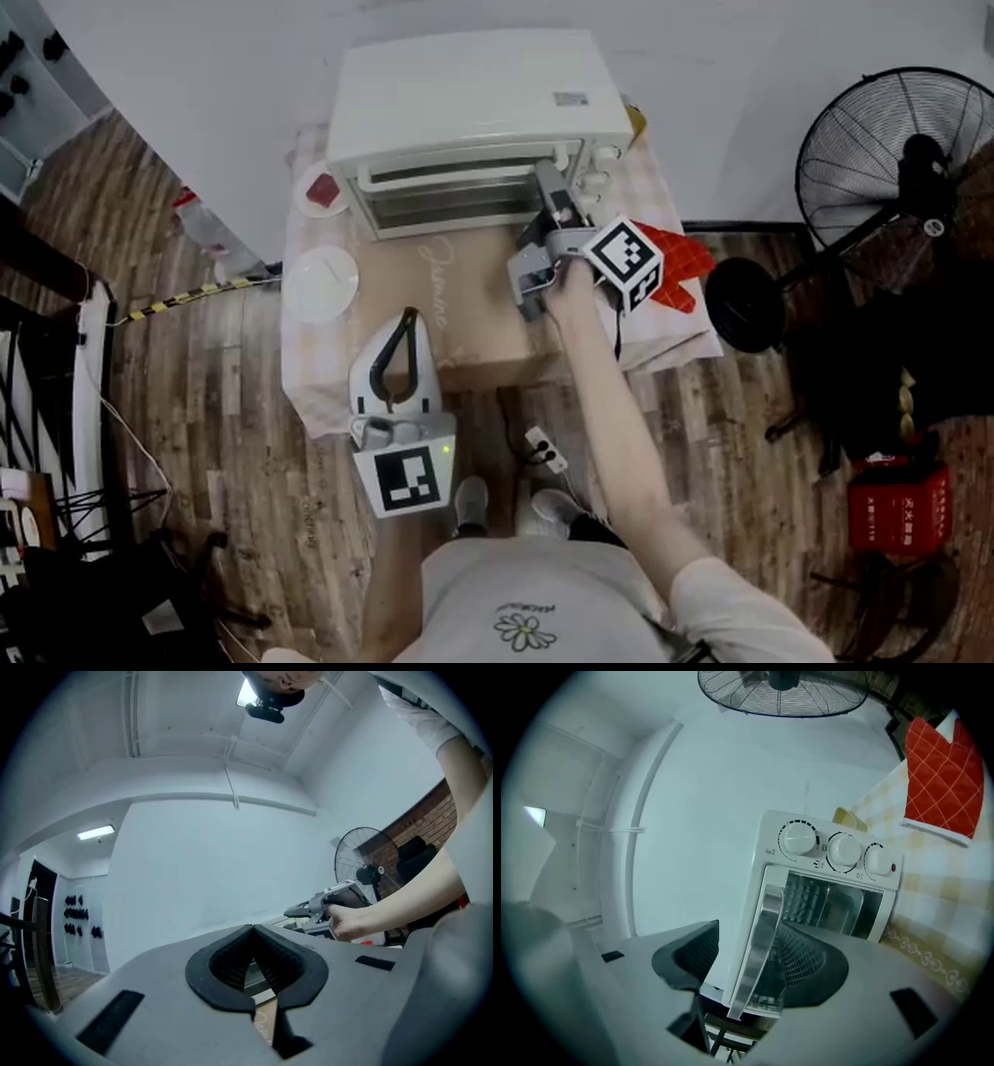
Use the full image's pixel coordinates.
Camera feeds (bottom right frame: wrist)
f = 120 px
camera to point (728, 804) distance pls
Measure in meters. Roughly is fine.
0.57 meters
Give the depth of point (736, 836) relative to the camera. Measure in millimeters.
561 millimeters
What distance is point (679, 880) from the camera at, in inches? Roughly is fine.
25 inches
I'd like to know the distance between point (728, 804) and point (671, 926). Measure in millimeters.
856 millimeters
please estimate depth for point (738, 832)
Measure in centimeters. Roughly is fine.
56 centimeters
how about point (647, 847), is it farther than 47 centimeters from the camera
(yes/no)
yes
